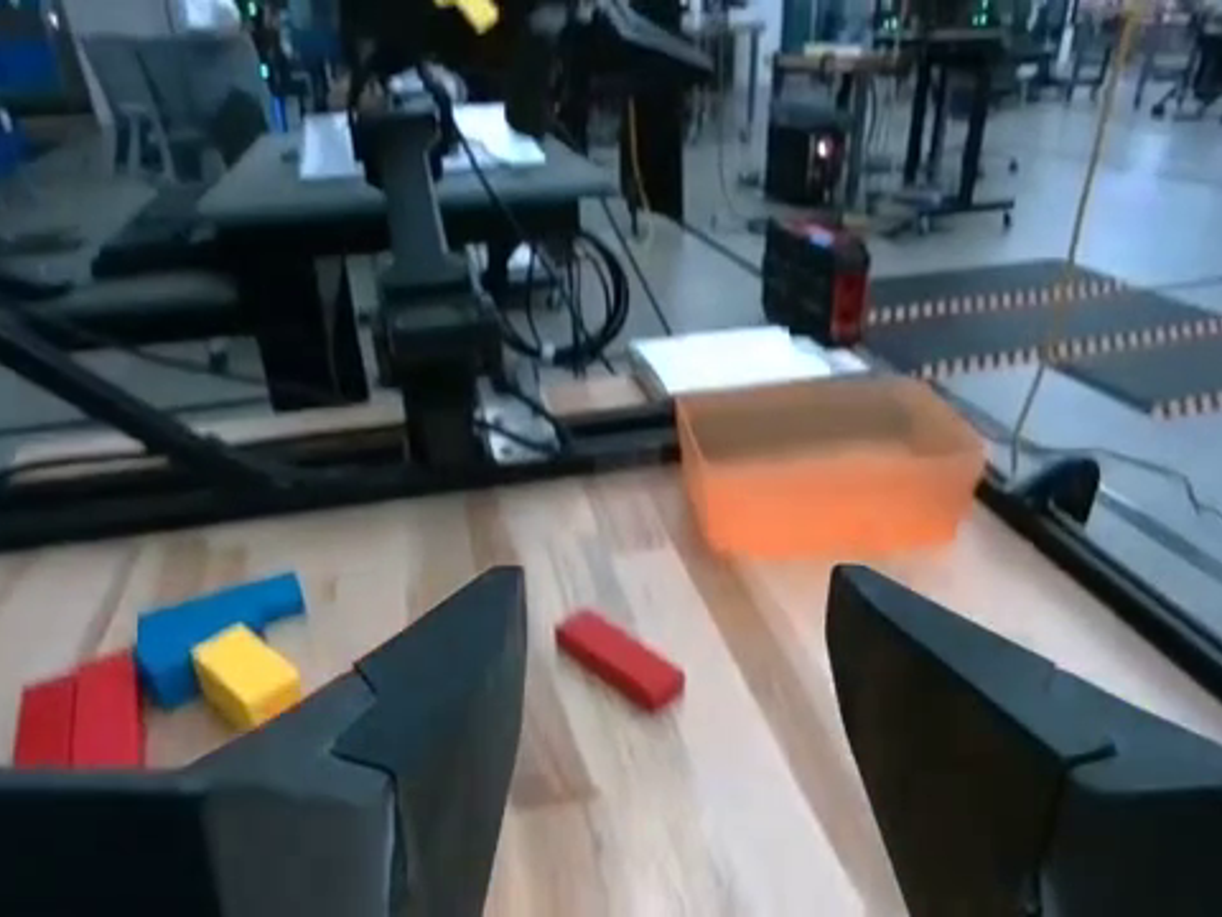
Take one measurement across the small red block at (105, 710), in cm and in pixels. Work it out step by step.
Physical span ≈ 3.2 cm
Opposite edges: (77, 710), (141, 710)
Apparent span = 141 − 77 = 64 px
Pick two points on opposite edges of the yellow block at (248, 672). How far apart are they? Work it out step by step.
Physical span ≈ 4.4 cm
Opposite edges: (206, 698), (278, 655)
Apparent span = √((278 − 206)² + (698 − 655)²) = 84 px
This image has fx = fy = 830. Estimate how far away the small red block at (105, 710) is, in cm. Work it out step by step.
Depth = focal length × physical span ÷ apparent span = 830 × 3.2 ÷ 64 = 41.5 cm
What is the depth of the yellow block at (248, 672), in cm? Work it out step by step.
Depth = focal length × physical span ÷ apparent span = 830 × 4.4 ÷ 84 = 43.5 cm
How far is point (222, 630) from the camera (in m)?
0.454
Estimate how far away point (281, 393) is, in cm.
94.6
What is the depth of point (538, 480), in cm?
62.9
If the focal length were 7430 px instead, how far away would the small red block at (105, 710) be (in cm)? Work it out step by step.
Depth = focal length × physical span ÷ apparent span = 7430 × 3.2 ÷ 64 = 371.5 cm
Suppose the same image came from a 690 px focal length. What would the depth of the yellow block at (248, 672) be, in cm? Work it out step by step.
Depth = focal length × physical span ÷ apparent span = 690 × 4.4 ÷ 84 = 36.1 cm
